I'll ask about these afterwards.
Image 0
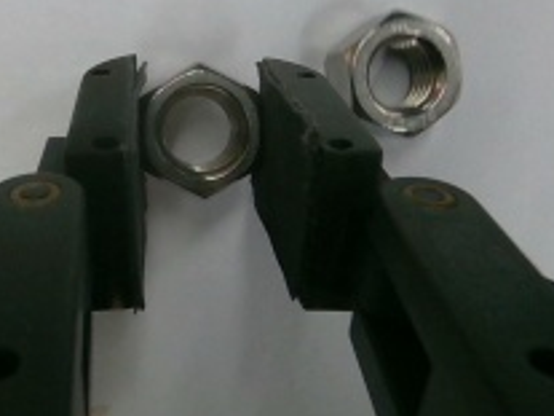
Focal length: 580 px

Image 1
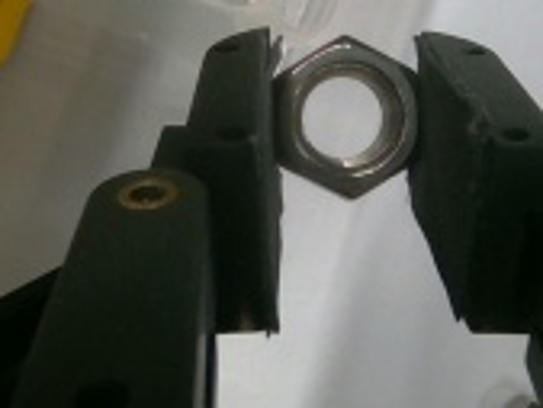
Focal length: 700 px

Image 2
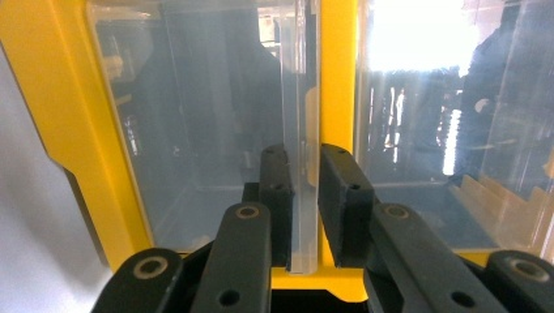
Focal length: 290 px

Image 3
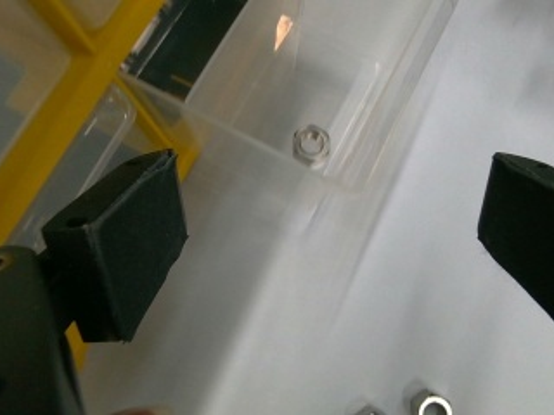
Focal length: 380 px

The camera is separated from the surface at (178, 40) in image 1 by 24 centimetres.
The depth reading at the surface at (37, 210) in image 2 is 11 centimetres.
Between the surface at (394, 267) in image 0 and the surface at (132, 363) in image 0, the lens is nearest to the surface at (394, 267) in image 0.
